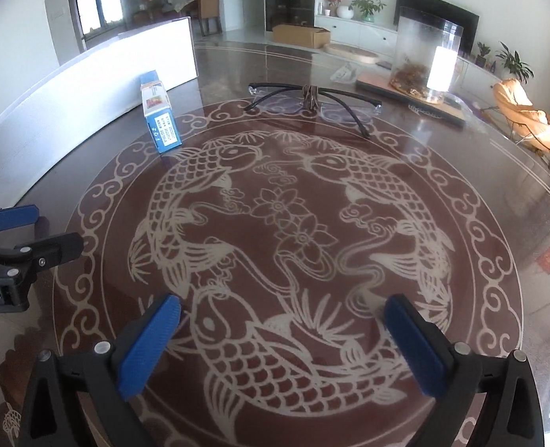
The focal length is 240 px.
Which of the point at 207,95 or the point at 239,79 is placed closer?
the point at 207,95

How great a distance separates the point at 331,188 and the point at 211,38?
395.4 centimetres

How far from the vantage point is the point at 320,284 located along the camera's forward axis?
119 millimetres

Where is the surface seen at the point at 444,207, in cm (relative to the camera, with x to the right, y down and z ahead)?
(12.5, -1.2, 14.8)

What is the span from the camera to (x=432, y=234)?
134mm

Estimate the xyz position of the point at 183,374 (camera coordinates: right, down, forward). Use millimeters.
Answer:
(-43, 70, 92)

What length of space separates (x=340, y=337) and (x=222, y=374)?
0.187ft

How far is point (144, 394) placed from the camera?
8.4 cm

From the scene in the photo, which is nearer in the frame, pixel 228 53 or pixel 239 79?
pixel 239 79

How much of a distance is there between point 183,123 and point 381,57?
8.781 feet

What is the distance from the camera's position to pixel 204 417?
80mm

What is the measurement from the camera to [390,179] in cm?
16.3

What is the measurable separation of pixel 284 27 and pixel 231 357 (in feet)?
9.898

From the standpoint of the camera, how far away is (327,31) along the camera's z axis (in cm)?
202.2

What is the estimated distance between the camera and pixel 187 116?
0.226m

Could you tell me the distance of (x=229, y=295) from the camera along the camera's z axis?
117mm

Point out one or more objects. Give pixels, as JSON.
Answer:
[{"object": "clear jar", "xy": [428, 61]}]

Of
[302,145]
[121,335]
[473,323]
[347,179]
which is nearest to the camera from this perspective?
[121,335]
